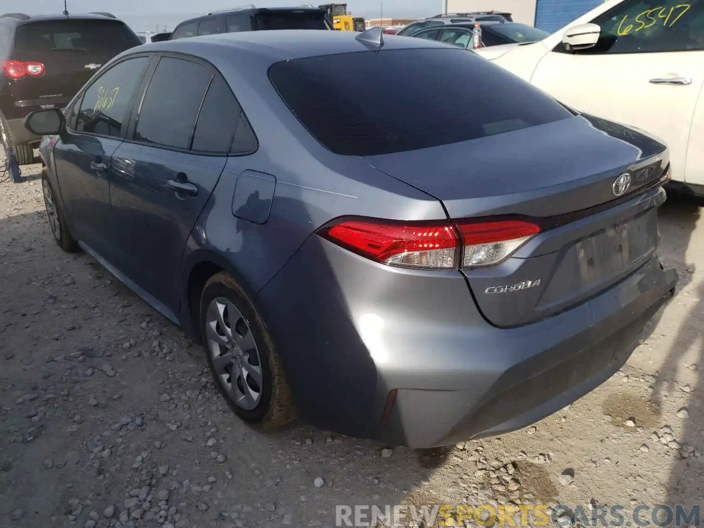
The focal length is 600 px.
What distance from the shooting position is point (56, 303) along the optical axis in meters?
3.97

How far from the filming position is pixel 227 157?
2394 millimetres

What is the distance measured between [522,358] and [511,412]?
233 mm

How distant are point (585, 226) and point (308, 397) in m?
1.11

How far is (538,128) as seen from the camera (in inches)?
91.4

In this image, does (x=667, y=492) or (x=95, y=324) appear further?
(x=95, y=324)

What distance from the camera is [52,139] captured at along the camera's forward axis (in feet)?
14.3

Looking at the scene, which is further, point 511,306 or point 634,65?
point 634,65

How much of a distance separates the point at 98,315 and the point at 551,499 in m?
2.87

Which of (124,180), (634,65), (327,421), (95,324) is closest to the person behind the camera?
(327,421)

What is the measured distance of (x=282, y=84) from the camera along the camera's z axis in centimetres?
236

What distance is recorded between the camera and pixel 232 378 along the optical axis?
2630mm

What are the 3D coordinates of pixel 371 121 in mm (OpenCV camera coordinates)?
(72, -523, 2207)

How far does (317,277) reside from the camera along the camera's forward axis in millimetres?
1953

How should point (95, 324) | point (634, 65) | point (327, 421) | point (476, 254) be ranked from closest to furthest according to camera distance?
1. point (476, 254)
2. point (327, 421)
3. point (95, 324)
4. point (634, 65)

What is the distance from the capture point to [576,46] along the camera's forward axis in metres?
4.65

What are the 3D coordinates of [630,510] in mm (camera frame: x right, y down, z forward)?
(993, 880, 2151)

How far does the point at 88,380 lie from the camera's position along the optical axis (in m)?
3.09

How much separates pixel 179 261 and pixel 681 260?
3.26 meters

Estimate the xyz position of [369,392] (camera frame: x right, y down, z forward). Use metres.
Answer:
(0.06, 0.41, 1.92)

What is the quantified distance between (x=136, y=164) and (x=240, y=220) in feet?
3.33

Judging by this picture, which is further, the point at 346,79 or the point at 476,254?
the point at 346,79

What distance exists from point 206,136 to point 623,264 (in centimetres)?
173
